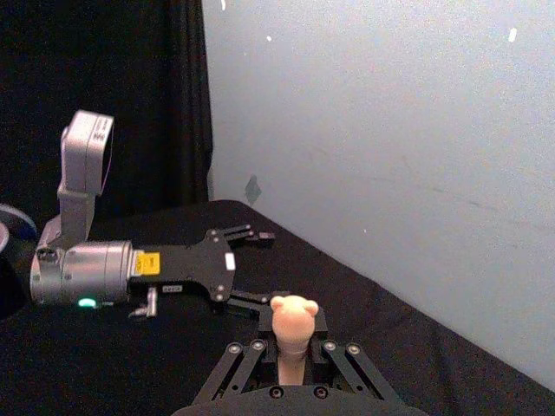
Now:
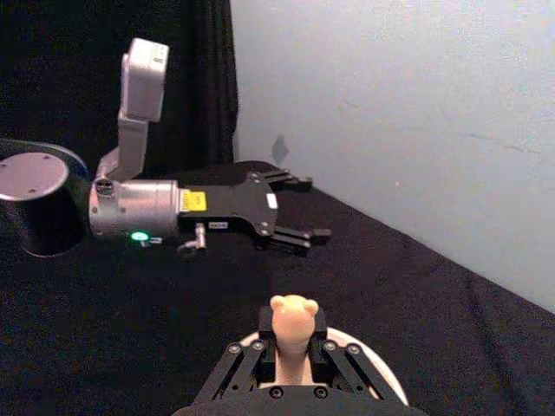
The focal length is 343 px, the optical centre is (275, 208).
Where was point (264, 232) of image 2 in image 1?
[219, 297]
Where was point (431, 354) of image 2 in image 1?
out of view
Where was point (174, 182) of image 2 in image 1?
[127, 244]
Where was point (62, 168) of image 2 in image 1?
[3, 233]
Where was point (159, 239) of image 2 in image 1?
[111, 303]
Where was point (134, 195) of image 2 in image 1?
[82, 260]
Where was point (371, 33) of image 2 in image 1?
[338, 85]
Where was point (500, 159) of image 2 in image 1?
[463, 213]
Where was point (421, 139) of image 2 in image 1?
[388, 189]
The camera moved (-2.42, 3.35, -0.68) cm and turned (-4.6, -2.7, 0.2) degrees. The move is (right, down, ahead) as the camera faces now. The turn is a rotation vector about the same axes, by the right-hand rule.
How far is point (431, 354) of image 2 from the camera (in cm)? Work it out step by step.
Same point in image 1: out of view, so can't triangulate
Estimated depth ≈ 34.1 cm
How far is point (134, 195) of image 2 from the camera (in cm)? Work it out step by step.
Same point in image 1: (82, 260)
Lens distortion: small
Without the rotation = (82, 260) rotated by (4.6, 2.7, -0.2) degrees = (104, 232)
Disparity in y = 232 - 195 = 37 px
Pixels from centre = 232 - 208 = 24 px
Depth = (focal length · move down - pixels from centre · move ahead) / disparity = (343 · 3.35 - 24 · (-0.68)) / 37 = (1149.05 - (-16.32)) / 37 = 1165.37 / 37 = 31.5 cm
